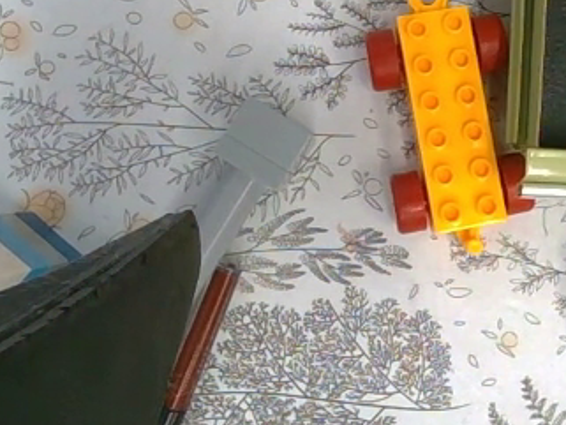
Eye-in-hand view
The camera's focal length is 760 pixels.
The z-distance from the camera to the surface at (489,212) is 31.4 centimetres.
The surface at (558,87) sits 32.1 centimetres from the camera.
Relative to the camera, the surface at (427,256) sits at a depth of 34.6 centimetres.
From where the picture was taken, the surface at (533,327) is about 34.2 centimetres away.
Seen from the camera, the surface at (290,212) lies at a depth of 35.3 centimetres.
The camera is separated from the surface at (260,401) by 35.5 centimetres.
The depth of the surface at (450,48) is 31.5 centimetres.
